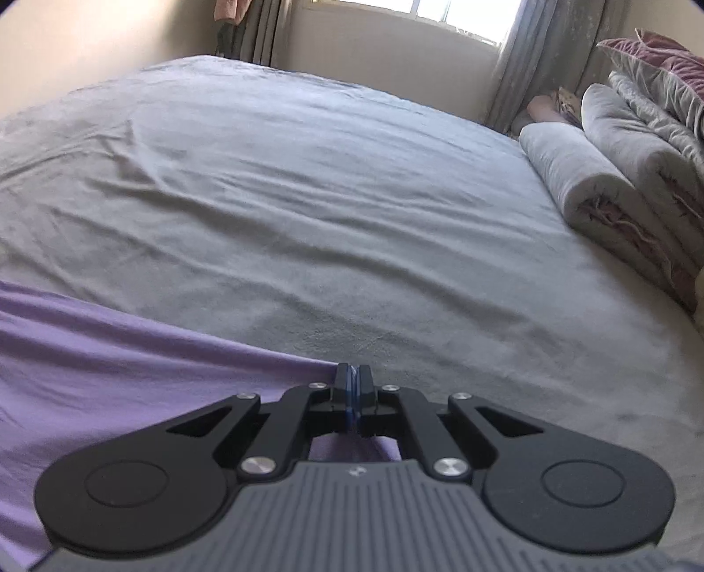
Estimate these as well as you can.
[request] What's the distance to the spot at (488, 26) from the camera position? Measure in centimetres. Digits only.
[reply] 150.1
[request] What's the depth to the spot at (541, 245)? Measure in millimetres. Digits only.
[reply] 333
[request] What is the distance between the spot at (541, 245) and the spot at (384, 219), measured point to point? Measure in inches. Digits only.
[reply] 7.8
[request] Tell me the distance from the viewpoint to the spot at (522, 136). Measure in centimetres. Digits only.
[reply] 78.4
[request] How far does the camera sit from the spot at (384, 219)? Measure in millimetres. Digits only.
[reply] 280
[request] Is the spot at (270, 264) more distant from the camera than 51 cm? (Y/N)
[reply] N
